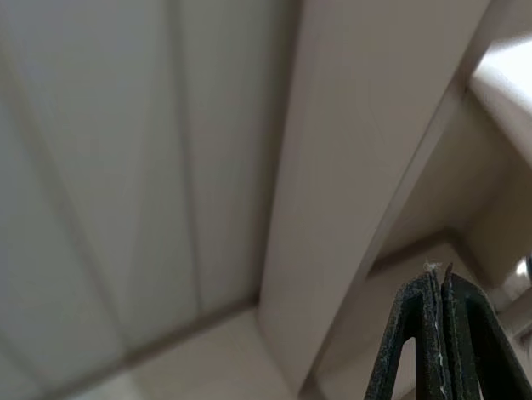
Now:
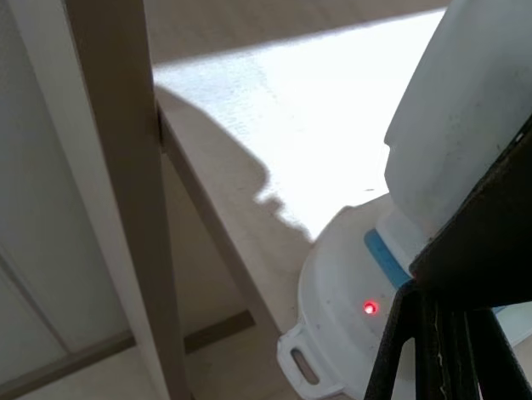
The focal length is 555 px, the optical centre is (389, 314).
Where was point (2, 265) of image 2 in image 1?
[189, 227]
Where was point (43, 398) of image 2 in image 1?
[179, 354]
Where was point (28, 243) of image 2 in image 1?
[209, 209]
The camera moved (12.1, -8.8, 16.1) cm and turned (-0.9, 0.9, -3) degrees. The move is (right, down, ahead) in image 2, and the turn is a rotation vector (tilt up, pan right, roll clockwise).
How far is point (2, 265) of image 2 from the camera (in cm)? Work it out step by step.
Match in image 1: (189, 227)
Lens distortion: small
Without the rotation = (189, 227) rotated by (0.9, -0.9, 3) degrees = (184, 207)
Parallax in x = 184 - 2 = 182 px
Pixels from centre = 184 - 389 = -205 px
Depth = (focal length * move right - pixels from centre * move ahead) / parallax = (555 * 12.1 - (-205) * 16.1) / 182 = (6715.5 - (-3300.5)) / 182 = 10016 / 182 = 55.0 cm
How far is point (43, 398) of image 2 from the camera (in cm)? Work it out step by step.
Match in image 1: (179, 354)
Lens distortion: small
Without the rotation = (179, 354) rotated by (0.9, -0.9, 3) degrees = (168, 334)
Parallax in x = 168 - 43 = 125 px
Pixels from centre = 168 - 389 = -221 px
Depth = (focal length * move right - pixels from centre * move ahead) / parallax = (555 * 12.1 - (-221) * 16.1) / 125 = (6715.5 - (-3558.1)) / 125 = 10273.6 / 125 = 82.2 cm
